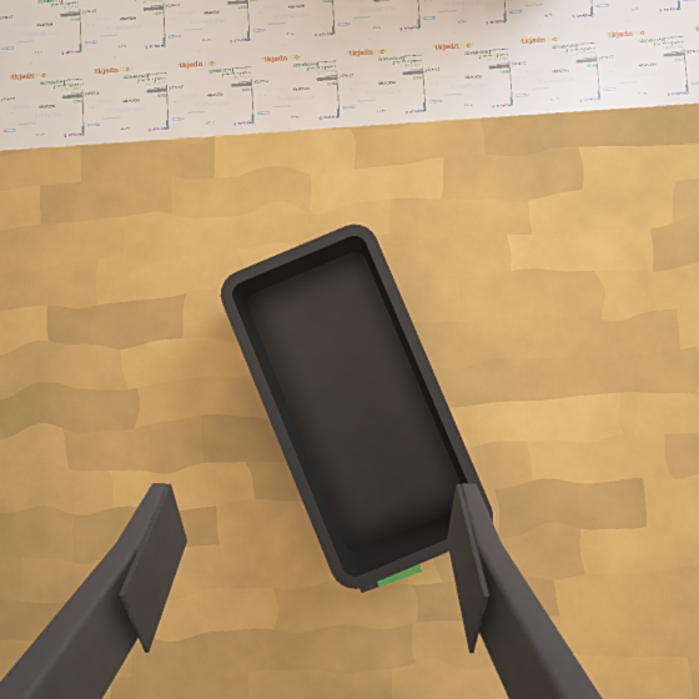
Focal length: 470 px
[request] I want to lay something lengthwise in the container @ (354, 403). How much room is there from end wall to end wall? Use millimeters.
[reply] 221
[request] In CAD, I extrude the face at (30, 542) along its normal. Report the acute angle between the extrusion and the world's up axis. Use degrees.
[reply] 0
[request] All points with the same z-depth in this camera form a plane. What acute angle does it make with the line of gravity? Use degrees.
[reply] 87
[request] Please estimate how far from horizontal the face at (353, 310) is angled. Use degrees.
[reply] 0
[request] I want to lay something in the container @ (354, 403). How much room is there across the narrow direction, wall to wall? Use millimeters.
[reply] 103
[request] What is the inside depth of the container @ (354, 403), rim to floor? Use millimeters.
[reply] 46
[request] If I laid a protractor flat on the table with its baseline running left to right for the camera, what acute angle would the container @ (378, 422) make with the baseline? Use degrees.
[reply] 67
